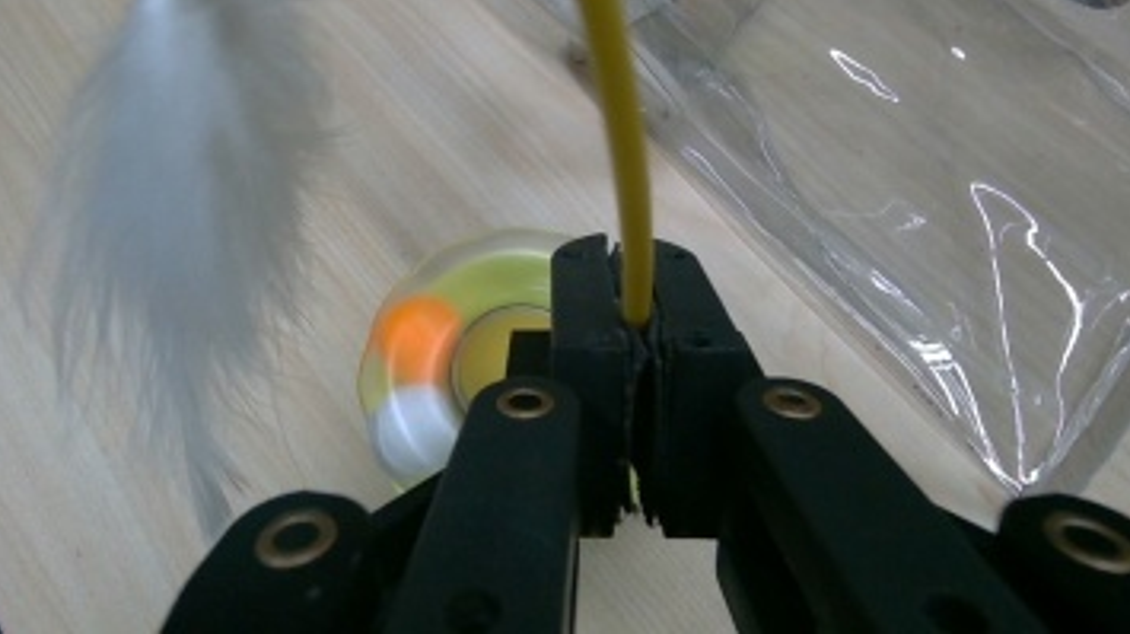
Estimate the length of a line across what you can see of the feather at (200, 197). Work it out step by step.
Physical size ≈ 9.8 cm
Edges: (54, 160), (301, 224)
Size in the image = √((301 − 54)² + (224 − 160)²) = 255 px
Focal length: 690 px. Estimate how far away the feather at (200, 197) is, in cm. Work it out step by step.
Depth = focal length × physical size / size in the image = 690 × 9.8 / 255 = 26.5 cm
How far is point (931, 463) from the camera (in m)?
0.237
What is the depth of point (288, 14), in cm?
29.8
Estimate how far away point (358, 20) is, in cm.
30.0
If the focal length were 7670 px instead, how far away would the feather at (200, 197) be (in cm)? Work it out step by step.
Depth = focal length × physical size / size in the image = 7670 × 9.8 / 255 = 294.8 cm
